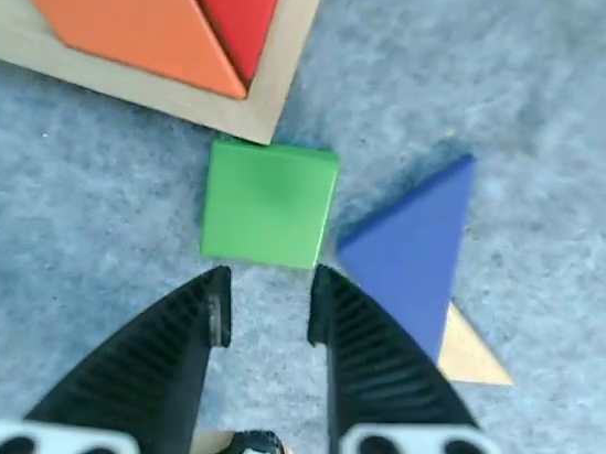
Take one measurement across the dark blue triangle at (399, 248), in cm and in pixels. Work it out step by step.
Physical size ≈ 3.2 cm
Endpoints: (344, 238), (457, 260)
Size in pixels = √((457 - 344)² + (260 - 238)²) = 115 px
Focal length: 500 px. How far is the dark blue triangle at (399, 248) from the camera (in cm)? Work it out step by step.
Depth = focal length · physical size / size in pixels = 500 · 3.2 / 115 = 13.9 cm
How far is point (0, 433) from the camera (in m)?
0.07
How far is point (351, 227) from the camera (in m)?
0.15
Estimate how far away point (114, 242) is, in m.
0.16
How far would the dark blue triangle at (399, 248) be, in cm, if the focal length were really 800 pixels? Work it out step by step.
Depth = focal length · physical size / size in pixels = 800 · 3.2 / 115 = 22.3 cm
